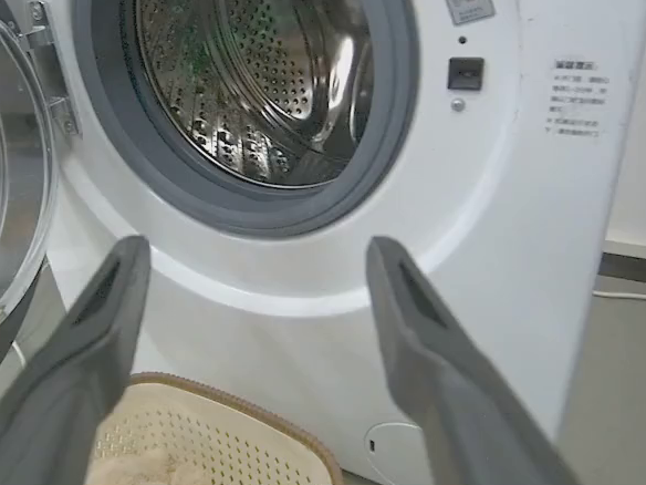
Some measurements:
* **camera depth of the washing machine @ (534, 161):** 0.375 m
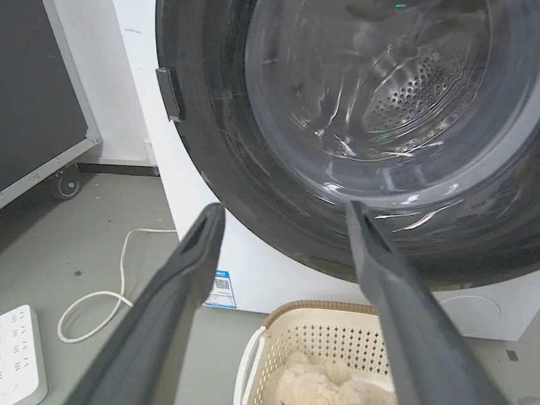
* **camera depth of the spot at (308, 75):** 0.375 m
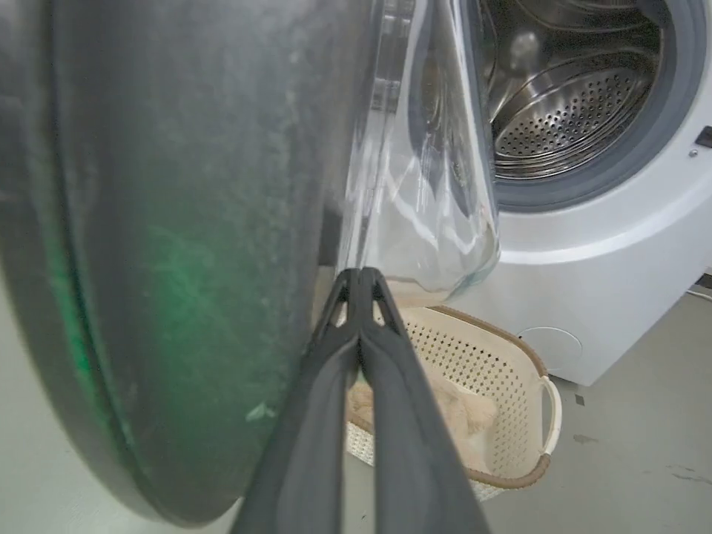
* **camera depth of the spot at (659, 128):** 0.394 m
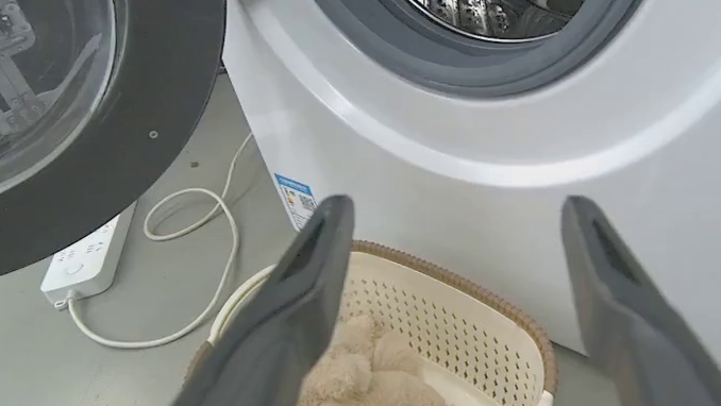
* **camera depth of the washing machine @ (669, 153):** 0.328 m
